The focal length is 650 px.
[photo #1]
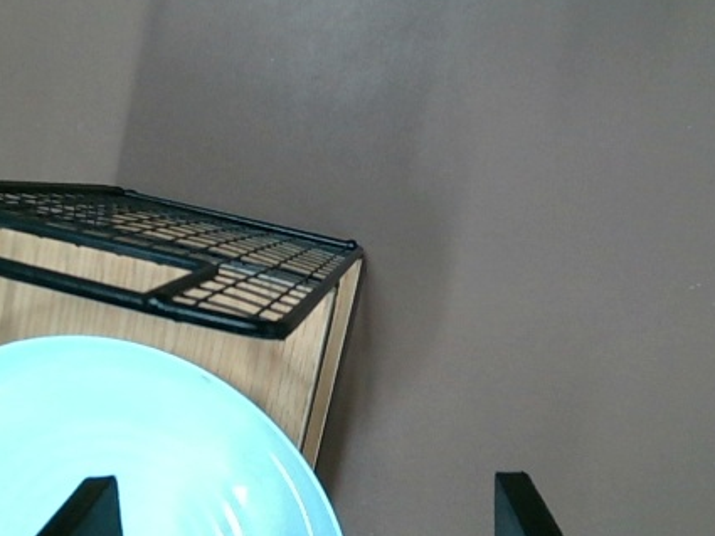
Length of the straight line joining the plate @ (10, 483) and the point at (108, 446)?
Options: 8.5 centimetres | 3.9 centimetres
3.9 centimetres
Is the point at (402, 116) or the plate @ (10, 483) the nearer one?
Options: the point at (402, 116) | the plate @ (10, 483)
the plate @ (10, 483)
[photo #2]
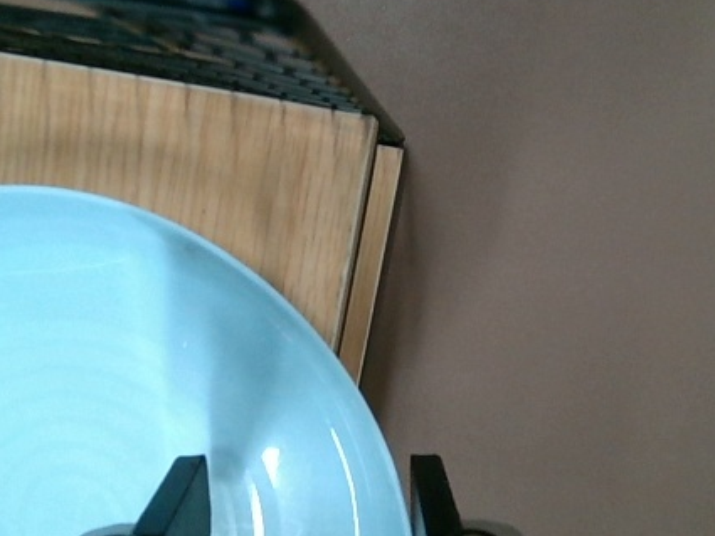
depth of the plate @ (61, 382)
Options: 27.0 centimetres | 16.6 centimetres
16.6 centimetres
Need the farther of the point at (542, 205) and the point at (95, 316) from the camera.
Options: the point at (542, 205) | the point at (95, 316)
the point at (542, 205)
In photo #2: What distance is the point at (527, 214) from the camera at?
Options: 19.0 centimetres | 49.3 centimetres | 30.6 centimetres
30.6 centimetres
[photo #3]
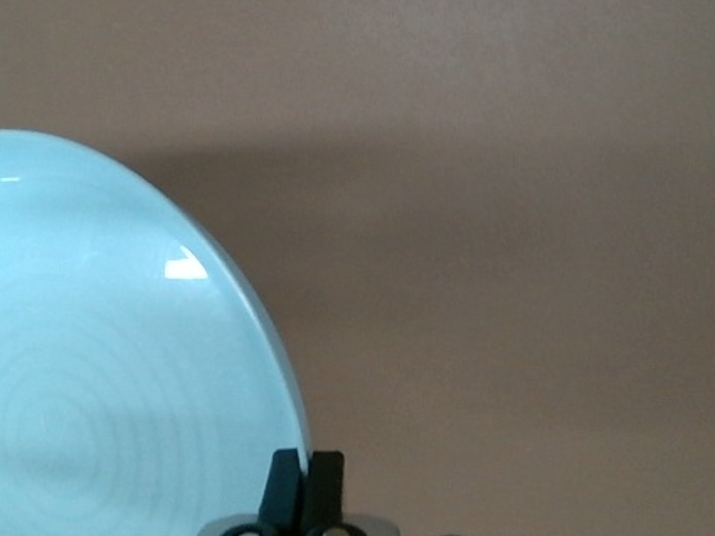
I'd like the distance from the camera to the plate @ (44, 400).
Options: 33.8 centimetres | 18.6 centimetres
18.6 centimetres
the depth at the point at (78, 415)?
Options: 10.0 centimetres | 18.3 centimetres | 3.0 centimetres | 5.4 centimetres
18.3 centimetres
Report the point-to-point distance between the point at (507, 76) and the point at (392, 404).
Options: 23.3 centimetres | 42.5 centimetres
23.3 centimetres
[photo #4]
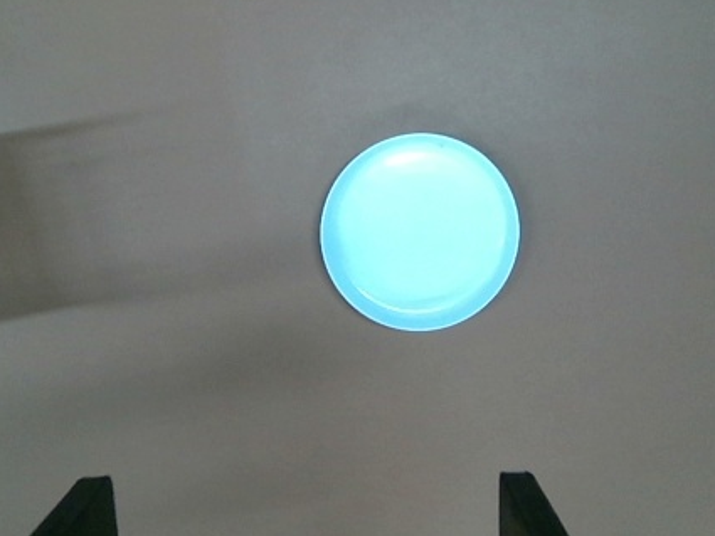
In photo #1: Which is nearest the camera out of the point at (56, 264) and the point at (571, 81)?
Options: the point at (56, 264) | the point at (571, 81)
the point at (56, 264)
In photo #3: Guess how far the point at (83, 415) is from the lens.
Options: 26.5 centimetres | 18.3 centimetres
18.3 centimetres
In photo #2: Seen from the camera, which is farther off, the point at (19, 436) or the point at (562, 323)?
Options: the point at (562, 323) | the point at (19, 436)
the point at (562, 323)
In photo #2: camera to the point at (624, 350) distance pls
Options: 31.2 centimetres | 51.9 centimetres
31.2 centimetres
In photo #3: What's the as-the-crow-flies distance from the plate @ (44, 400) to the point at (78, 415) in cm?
1.2 centimetres
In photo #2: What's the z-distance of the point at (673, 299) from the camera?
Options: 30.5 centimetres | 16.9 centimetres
30.5 centimetres
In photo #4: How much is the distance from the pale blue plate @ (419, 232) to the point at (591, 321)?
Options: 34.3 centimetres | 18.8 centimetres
18.8 centimetres
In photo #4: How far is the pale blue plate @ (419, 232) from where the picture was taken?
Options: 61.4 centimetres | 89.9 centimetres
61.4 centimetres
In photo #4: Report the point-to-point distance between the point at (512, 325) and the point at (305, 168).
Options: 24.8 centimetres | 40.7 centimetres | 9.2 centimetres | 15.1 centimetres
24.8 centimetres
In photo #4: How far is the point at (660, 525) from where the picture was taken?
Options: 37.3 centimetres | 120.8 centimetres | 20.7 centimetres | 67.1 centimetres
67.1 centimetres
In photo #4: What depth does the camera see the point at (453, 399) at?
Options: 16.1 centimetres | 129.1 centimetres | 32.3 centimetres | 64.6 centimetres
64.6 centimetres
